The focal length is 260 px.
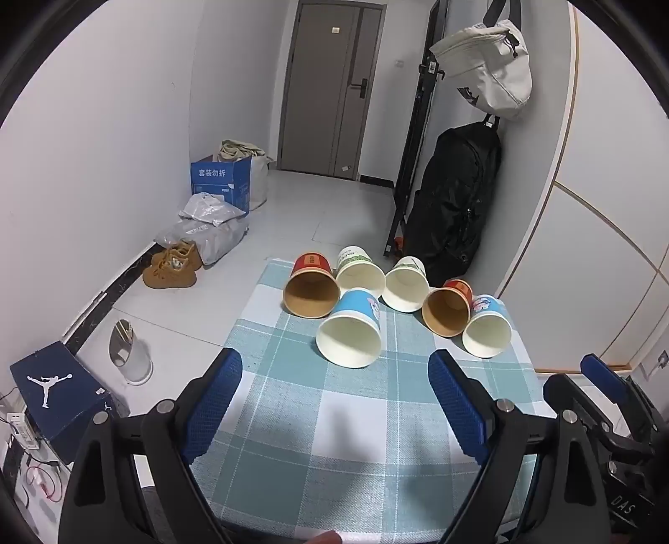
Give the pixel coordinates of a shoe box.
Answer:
(59, 389)

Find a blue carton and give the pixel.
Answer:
(222,180)

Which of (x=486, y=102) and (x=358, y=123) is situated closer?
(x=486, y=102)

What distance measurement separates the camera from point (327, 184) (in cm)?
230.1

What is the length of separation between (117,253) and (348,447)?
1.128 meters

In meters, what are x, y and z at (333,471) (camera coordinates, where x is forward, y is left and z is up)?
(0.187, 0.000, -0.166)

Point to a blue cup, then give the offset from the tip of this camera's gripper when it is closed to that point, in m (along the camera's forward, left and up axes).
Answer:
(350, 329), offset (0.144, -0.018, -0.012)

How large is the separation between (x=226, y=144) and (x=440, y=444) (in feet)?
5.824

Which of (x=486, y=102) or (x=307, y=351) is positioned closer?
(x=307, y=351)

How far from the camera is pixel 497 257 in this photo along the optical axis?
51.8 cm

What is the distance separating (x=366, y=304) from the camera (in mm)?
291

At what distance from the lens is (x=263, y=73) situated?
1608 millimetres

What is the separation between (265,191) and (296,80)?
1.416 meters

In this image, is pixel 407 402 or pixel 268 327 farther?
pixel 268 327

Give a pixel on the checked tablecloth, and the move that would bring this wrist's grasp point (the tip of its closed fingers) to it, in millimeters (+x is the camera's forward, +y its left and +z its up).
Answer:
(335, 440), offset (83, -2, -112)

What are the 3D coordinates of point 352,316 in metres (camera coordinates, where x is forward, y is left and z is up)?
(0.256, -0.019, -0.031)

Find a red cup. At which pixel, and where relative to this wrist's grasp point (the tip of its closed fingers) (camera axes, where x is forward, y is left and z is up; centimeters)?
(312, 286), offset (23.9, 3.1, 3.4)

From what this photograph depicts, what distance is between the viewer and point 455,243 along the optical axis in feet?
1.957

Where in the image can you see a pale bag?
(489,67)

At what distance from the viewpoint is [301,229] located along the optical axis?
1.502m

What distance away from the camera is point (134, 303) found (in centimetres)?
81.9

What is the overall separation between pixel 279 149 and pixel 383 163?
3.607ft

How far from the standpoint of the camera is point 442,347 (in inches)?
12.97
